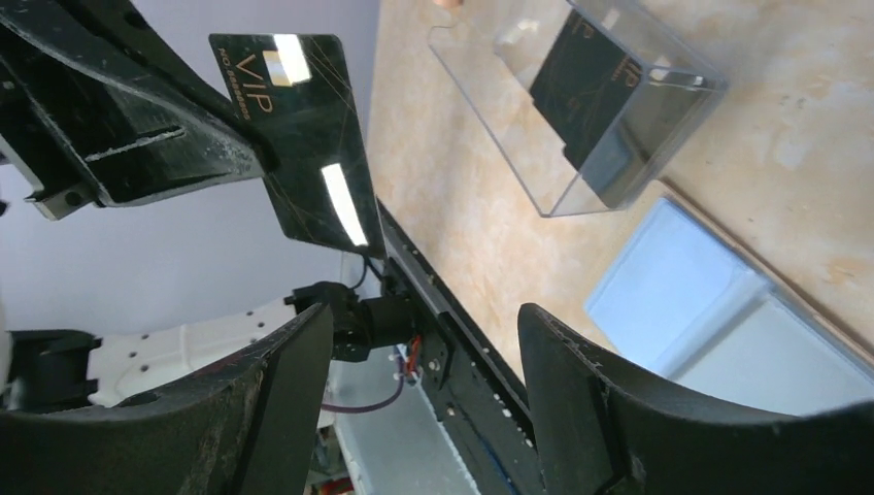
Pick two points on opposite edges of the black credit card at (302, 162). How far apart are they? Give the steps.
True size: about 7.9 cm
Edges: (274, 35), (321, 244)
Apparent size = sqrt((321 - 274)^2 + (244 - 35)^2) = 214 px
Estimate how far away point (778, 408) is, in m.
0.21
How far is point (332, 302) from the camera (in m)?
0.50
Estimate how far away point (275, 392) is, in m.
0.09
